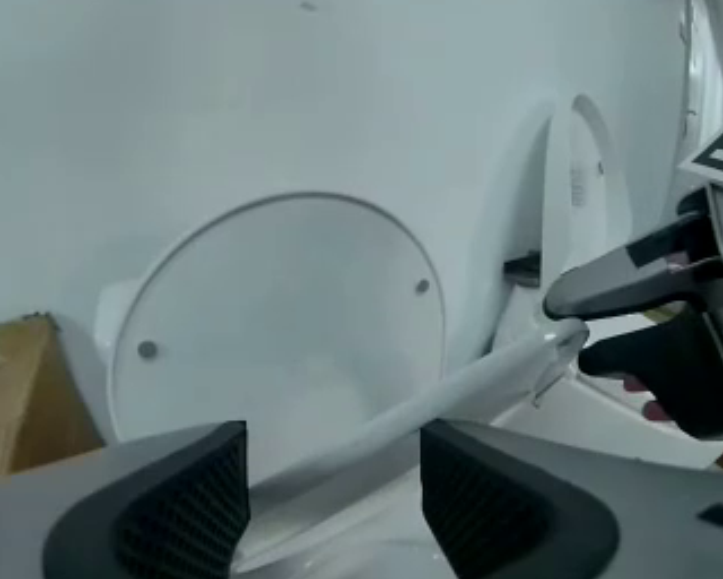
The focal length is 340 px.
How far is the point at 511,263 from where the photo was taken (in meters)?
0.90

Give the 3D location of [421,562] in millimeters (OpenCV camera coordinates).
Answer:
(83, 359, 390)

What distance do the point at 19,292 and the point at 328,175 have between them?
1.542 feet

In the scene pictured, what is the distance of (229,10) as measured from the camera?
331 mm

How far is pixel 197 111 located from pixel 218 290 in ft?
0.88

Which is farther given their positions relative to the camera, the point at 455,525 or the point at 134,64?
the point at 134,64

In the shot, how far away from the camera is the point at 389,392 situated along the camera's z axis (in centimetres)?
39.6

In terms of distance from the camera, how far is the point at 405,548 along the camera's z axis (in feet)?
1.29

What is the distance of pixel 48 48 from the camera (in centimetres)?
23.7

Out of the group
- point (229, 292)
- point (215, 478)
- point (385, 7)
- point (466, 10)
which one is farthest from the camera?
point (466, 10)

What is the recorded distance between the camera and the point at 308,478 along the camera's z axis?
0.09 meters

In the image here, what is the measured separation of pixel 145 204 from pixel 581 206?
1.00 m

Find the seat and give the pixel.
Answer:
(392, 419)

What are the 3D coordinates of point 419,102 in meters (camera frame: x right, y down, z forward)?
(0.106, -0.326, 0.547)

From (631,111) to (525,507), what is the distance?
1.74m

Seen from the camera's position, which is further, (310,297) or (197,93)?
(197,93)

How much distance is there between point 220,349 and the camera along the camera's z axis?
0.877 feet

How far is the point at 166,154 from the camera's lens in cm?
36.7
